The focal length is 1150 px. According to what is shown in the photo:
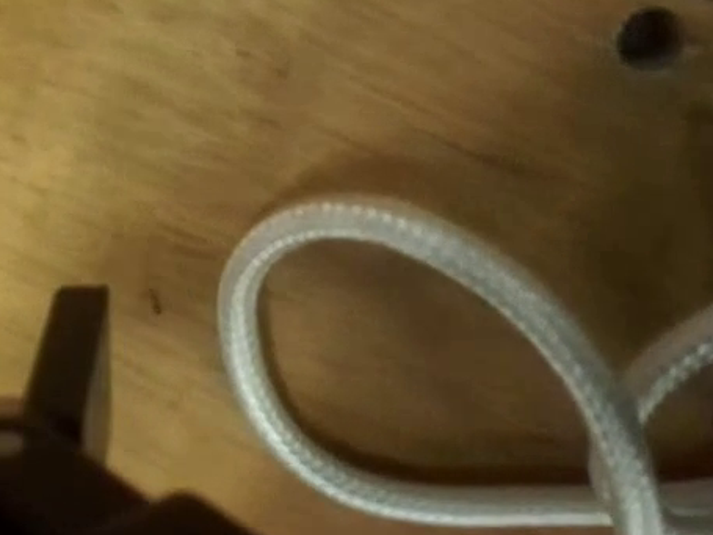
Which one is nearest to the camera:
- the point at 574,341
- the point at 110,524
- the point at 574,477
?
the point at 110,524

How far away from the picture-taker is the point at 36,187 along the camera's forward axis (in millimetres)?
179

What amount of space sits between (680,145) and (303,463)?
0.247ft

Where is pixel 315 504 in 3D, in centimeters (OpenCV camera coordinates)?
(-0.7, 3.9, 19.4)

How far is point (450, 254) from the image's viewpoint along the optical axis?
0.171m

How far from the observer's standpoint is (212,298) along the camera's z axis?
0.184 meters

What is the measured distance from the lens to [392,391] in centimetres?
18.8

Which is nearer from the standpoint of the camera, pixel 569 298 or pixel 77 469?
pixel 77 469

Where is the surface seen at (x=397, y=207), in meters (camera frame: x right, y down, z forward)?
(0.006, -0.009, 0.175)

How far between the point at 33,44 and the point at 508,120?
7.4 cm

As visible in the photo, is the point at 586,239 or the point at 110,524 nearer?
the point at 110,524

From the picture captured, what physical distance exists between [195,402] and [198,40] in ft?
0.196

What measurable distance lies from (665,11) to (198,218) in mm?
75

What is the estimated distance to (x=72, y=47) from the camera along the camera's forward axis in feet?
0.565

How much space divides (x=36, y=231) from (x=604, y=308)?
90 millimetres

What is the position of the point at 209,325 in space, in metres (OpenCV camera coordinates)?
(-0.024, 0.009, 0.186)

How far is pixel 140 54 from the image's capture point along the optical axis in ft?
0.566

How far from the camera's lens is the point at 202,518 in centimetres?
9.7

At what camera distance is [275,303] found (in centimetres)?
18.5

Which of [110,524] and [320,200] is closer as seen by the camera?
[110,524]

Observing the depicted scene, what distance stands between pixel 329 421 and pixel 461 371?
23 mm

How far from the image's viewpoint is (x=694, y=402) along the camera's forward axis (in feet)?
0.613

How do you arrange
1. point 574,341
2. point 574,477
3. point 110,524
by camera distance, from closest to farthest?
1. point 110,524
2. point 574,341
3. point 574,477
